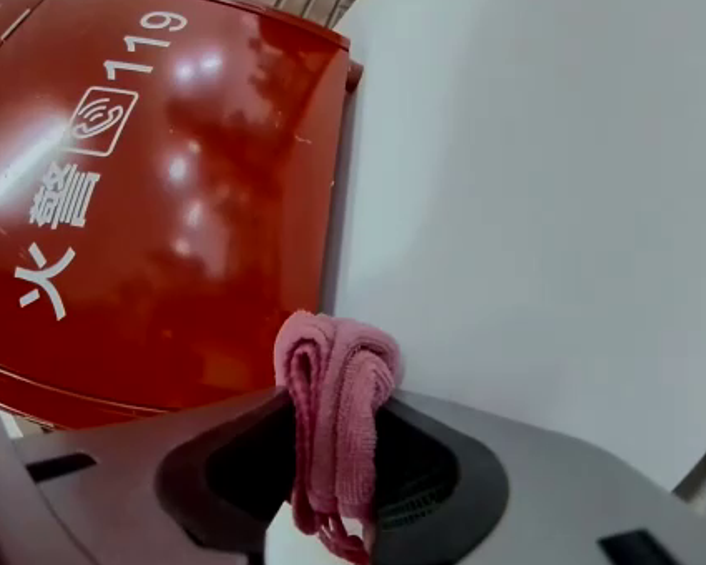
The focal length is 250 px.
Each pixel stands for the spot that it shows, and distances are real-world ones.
[request] How far from the point at 431,328 is the point at 296,293?
[reply] Roughly 2.8 in.
[request] Looking at this photo, what's the depth of the point at 431,328?
[reply] Roughly 4.2 in.
[request] Give me the range from the camera to the point at 377,266.
[reply] Roughly 5.6 in.
[request] depth from camera for the point at 203,158
[reply] Roughly 4.4 in.
[request] Give me the range from the camera to the point at 329,353.
[reply] Roughly 3.7 in.
[request] Give the depth of the point at 155,103 relative to the camera.
[reply] Roughly 3.8 in.
[request] What is the depth value of the point at 296,293?
[reply] Roughly 5.3 in.
